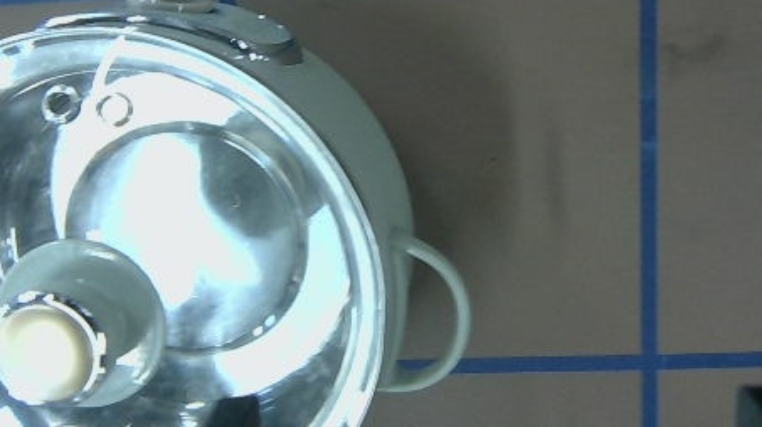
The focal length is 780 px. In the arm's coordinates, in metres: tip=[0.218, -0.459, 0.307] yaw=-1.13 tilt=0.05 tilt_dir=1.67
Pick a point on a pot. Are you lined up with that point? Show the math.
Pot: at (152, 209)
Going straight down, the gripper lands at: (479, 175)
Error right in the image ≈ -0.169 m
Error up in the image ≈ -0.007 m
Image right, in the arm's axes = (cos(yaw), sin(yaw)) = (cos(-1.13), sin(-1.13)) = (0.427, -0.904)
Image up, in the arm's axes = (-sin(yaw), cos(yaw)) = (0.904, 0.427)
Move = error right × image right + error up × image up = -0.169 × (0.427, -0.904) + (-0.007) × (0.904, 0.427) = (-0.078, 0.150) m
New position = tip + move = (0.218, -0.459) + (-0.078, 0.150) = (0.140, -0.309) m
Distance to move = √((-0.078)² + 0.150²) = 0.169 m
Lined up (within 0.02 m)? 0.169 ≥ 0.02, so no
